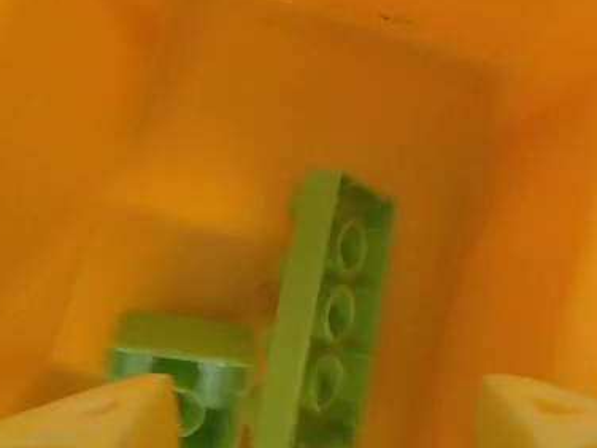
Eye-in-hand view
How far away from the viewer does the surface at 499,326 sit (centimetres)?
Approximately 12.6 cm
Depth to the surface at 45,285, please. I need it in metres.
Approximately 0.153 m
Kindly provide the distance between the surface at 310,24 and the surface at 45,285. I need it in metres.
Approximately 0.098 m
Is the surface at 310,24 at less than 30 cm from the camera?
Yes
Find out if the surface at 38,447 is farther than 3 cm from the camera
Yes
